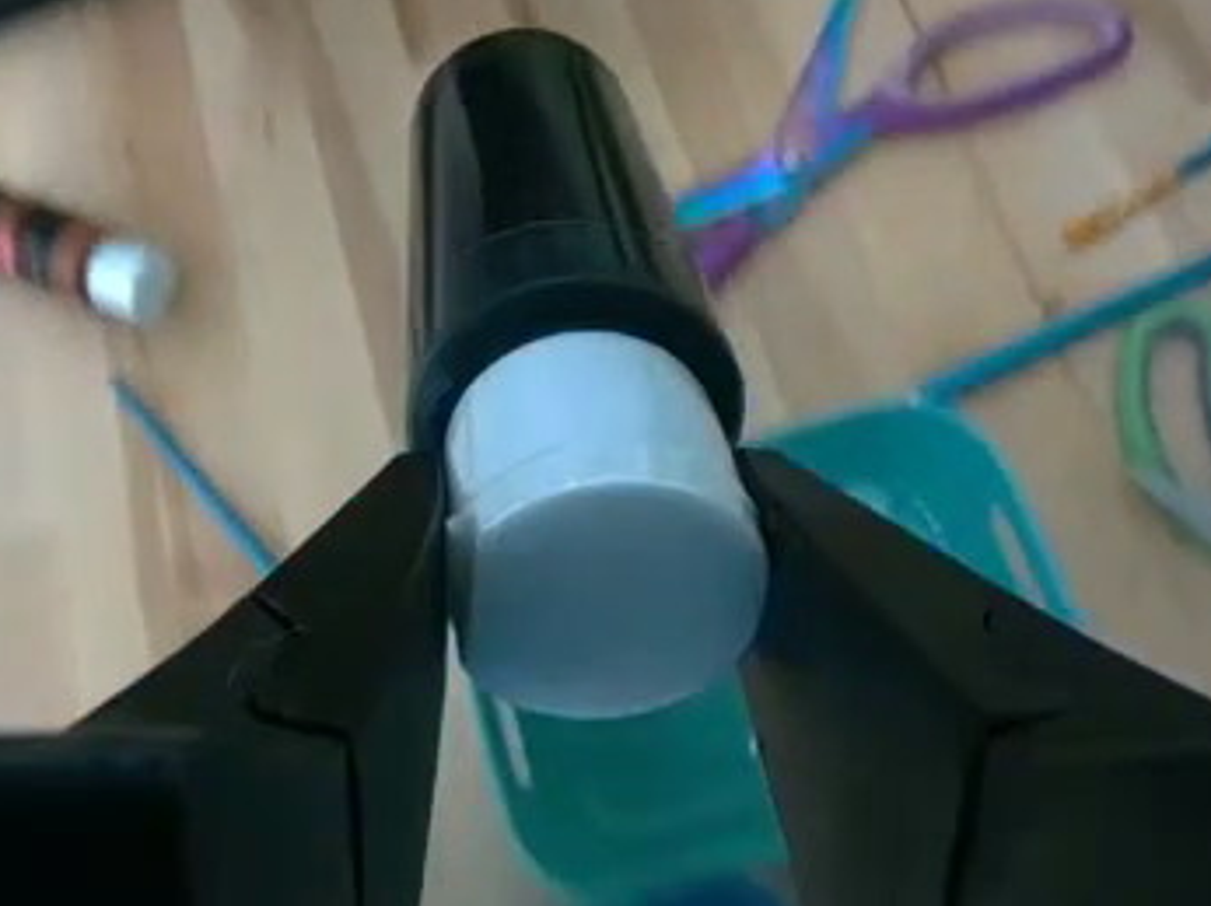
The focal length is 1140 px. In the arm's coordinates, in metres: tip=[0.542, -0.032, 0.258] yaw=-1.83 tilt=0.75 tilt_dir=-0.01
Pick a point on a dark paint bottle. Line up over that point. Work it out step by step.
Dark paint bottle: pixel (551, 341)
Spot straight below the gripper: (594, 494)
Error right in the image ≈ -0.001 m
Error up in the image ≈ 0.012 m
Image right, in the arm's axes = (cos(yaw), sin(yaw)) = (cos(-1.83), sin(-1.83)) = (-0.256, -0.967)
Image up, in the arm's axes = (-sin(yaw), cos(yaw)) = (0.967, -0.256)
Move = error right × image right + error up × image up = -0.001 × (-0.256, -0.967) + 0.012 × (0.967, -0.256) = (0.012, -0.002) m
New position = tip + move = (0.542, -0.032) + (0.012, -0.002) = (0.554, -0.034) m
Distance to move = √(0.012² + (-0.002)²) = 0.012 m
Already lined up (within 0.02 m)? 0.012 < 0.02, so yes
